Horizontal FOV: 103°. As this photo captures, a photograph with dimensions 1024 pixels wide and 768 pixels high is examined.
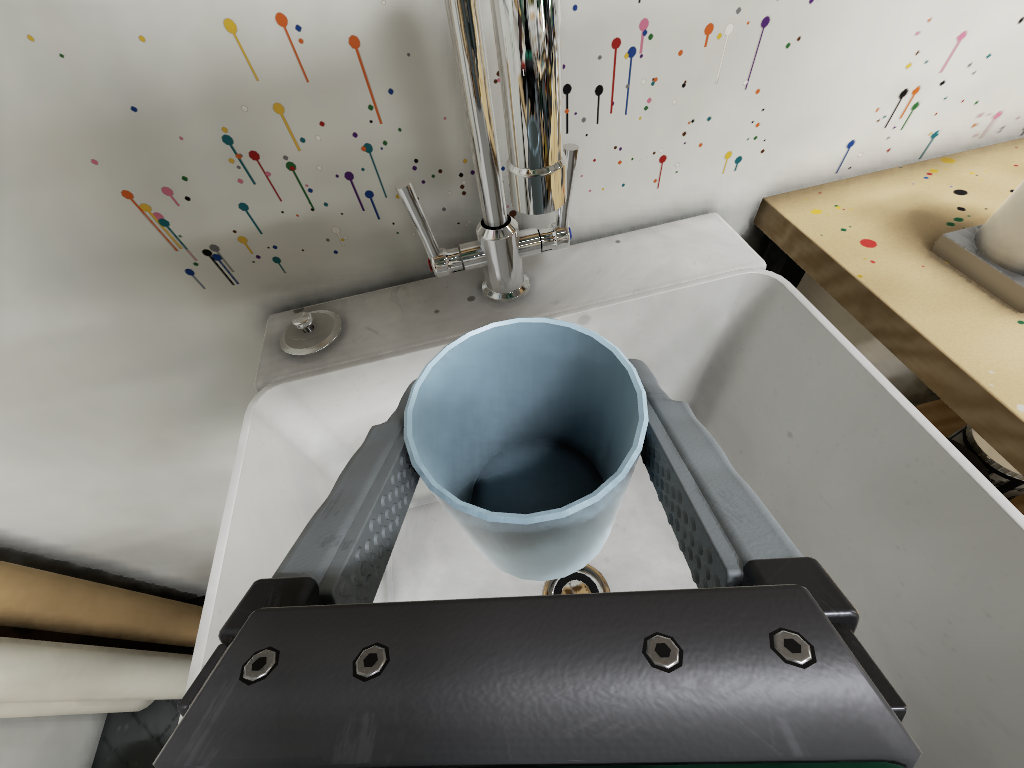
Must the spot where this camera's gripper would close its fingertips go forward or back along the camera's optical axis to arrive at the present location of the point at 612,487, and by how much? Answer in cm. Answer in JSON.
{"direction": "back", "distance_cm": 6.5}

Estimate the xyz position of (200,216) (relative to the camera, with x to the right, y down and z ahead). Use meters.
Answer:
(-0.295, -0.159, 0.390)

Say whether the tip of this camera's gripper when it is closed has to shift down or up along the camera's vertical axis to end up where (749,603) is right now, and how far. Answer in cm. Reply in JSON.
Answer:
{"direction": "down", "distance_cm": 2.8}

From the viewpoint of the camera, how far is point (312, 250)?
1.443 feet

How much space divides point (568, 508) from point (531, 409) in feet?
0.276

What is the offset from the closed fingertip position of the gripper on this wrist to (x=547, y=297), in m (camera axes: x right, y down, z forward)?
(0.032, -0.095, 0.279)

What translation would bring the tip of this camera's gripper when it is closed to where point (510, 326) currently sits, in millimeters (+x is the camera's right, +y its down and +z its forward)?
(-7, -21, -25)

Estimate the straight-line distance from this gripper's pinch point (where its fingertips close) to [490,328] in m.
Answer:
0.036

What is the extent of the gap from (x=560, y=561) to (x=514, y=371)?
0.231ft

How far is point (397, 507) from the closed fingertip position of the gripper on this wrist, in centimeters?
7.6

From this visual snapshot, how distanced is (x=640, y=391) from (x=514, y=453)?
0.303 feet

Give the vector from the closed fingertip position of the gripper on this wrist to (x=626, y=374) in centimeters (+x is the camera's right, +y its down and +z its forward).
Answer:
(2.9, -0.4, -4.2)

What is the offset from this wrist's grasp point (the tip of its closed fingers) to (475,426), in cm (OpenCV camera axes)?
(-2.2, 1.7, 0.5)

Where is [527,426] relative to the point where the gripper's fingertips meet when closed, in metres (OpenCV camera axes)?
(0.001, 0.019, 0.025)

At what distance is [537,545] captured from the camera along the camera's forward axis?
11.8cm

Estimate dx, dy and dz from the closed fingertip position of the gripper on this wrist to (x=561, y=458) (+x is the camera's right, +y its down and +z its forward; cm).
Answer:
(1.7, 3.4, 2.6)

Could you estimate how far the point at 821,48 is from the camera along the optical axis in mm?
394

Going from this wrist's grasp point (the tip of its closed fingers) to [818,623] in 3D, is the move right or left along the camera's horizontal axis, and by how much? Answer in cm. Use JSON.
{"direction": "right", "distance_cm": 3.2}

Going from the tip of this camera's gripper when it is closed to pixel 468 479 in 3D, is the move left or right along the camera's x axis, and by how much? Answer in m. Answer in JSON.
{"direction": "left", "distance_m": 0.025}

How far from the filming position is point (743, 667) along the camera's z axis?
4.8 centimetres
